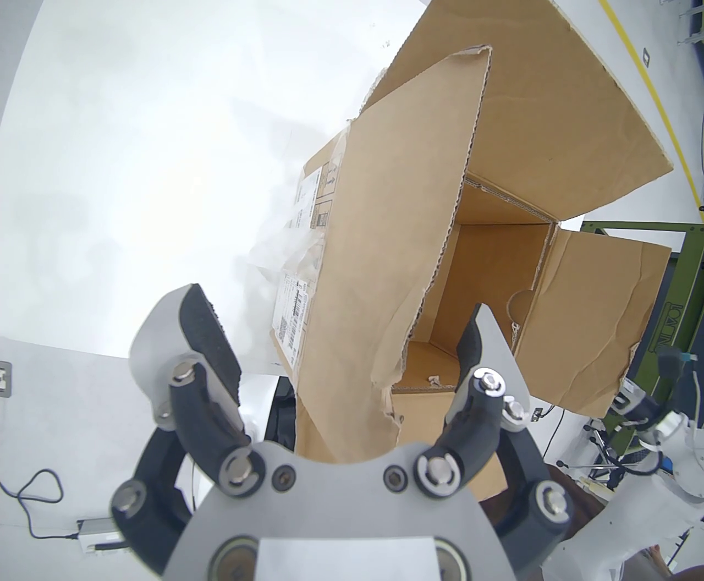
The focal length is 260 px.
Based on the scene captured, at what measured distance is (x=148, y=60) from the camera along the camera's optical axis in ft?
0.861

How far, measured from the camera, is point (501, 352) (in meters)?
0.095

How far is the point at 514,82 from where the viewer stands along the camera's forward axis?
0.165 metres

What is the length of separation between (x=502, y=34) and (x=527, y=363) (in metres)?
0.373

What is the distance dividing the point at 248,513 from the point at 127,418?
46.0 centimetres

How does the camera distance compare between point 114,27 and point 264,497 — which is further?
point 114,27

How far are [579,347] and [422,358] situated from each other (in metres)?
0.199

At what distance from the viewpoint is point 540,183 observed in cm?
25.4

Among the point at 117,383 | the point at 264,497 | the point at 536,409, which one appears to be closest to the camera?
the point at 264,497

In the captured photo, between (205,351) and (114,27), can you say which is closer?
(205,351)

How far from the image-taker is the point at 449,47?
0.141 metres

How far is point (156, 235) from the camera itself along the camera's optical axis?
0.980 feet

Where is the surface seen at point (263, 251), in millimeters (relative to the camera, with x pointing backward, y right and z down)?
(-350, -104, -55)

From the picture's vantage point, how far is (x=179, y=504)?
0.229 feet

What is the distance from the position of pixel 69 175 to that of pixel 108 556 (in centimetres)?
58.1

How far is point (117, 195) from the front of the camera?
0.908 ft

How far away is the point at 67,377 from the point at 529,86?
0.578 metres

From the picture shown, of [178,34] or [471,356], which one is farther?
[178,34]

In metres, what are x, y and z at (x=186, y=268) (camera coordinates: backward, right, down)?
(-0.318, -0.191, -0.029)

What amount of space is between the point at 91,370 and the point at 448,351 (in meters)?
0.541

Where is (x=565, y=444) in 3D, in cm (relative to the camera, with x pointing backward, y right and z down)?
(-230.2, 209.1, 141.6)

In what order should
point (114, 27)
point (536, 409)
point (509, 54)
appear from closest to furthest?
point (509, 54), point (114, 27), point (536, 409)

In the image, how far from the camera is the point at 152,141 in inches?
11.03
